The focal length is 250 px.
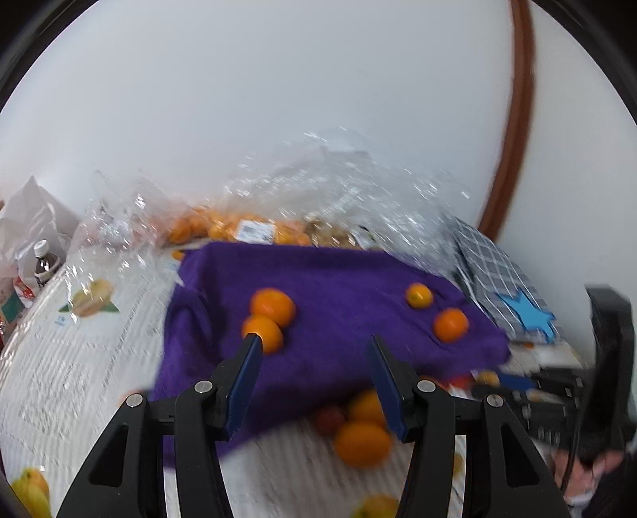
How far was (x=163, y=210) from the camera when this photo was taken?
29.7cm

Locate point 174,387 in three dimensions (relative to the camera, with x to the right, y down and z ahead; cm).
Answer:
(-8.7, 6.9, 12.1)

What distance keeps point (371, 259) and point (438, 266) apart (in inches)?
4.33

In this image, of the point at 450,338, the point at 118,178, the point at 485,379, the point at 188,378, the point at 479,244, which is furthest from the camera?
the point at 479,244

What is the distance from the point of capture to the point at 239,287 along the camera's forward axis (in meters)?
0.271

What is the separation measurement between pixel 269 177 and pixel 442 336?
1.190 ft

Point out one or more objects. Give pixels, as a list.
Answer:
- bottle (44, 263)

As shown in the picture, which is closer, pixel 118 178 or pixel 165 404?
pixel 165 404

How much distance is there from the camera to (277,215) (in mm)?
398

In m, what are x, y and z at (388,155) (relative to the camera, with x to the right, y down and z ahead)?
(0.155, -0.253, 0.457)

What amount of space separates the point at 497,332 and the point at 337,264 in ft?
0.762

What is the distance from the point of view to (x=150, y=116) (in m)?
0.297

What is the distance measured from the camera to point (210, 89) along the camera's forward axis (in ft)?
1.003

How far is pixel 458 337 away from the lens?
0.232 metres

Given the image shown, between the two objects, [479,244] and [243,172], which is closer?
[243,172]

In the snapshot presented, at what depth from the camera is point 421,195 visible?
1.030 ft

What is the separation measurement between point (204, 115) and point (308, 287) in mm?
350

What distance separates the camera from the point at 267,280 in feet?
0.971
